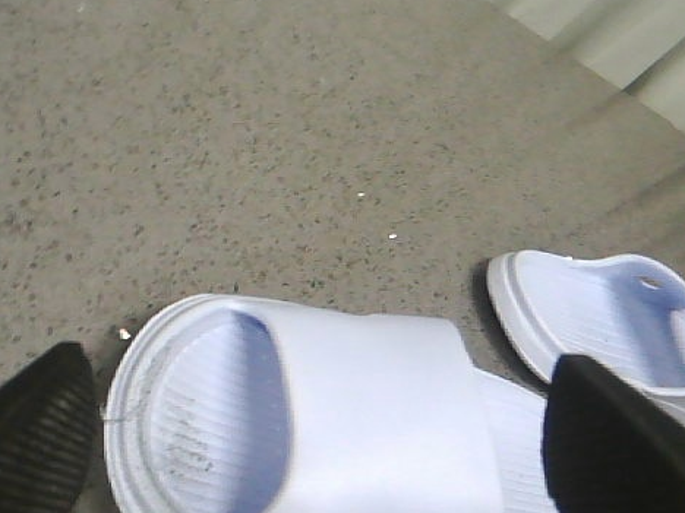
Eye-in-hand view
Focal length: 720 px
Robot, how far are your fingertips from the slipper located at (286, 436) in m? 0.111 meters.
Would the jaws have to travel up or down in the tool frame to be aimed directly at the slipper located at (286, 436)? Down.
